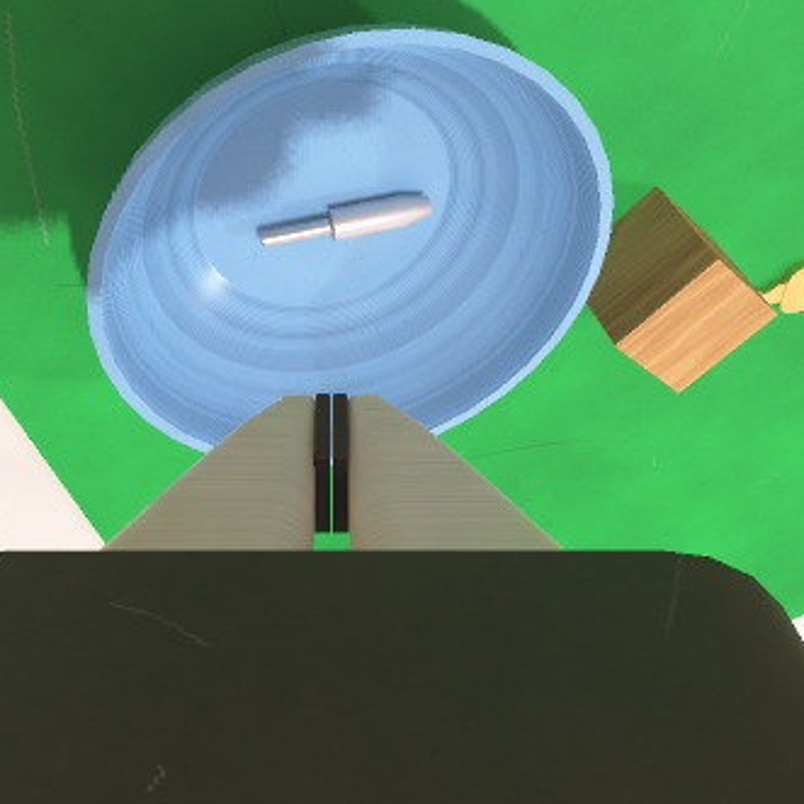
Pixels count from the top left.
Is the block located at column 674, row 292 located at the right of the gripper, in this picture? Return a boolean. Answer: True
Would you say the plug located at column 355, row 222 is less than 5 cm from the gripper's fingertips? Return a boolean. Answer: False
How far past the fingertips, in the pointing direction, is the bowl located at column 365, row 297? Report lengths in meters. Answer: 0.123 m from the fingertips.
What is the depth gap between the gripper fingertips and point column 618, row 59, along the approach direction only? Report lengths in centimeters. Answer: 12.5 cm from the fingertips.
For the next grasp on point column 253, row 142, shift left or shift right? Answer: The answer is left.
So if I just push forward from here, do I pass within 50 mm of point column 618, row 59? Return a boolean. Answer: False
